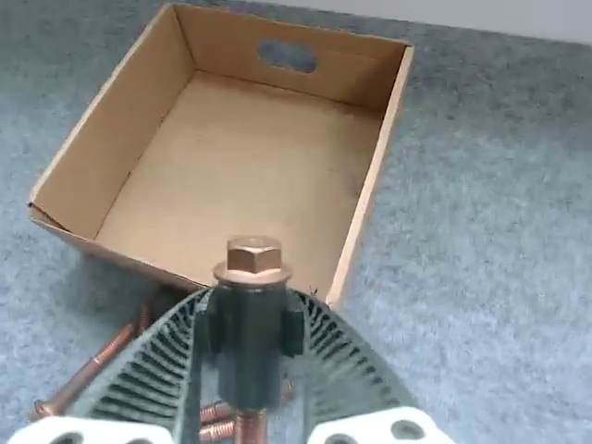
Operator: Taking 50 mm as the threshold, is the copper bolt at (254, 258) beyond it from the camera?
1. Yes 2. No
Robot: 1
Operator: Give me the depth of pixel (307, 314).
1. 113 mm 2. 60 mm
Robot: 1
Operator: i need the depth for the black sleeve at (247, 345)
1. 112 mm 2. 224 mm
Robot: 1
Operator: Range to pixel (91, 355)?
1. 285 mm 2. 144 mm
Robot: 1
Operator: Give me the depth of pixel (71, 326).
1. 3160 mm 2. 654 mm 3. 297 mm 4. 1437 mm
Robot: 3
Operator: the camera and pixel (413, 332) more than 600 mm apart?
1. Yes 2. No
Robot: 2
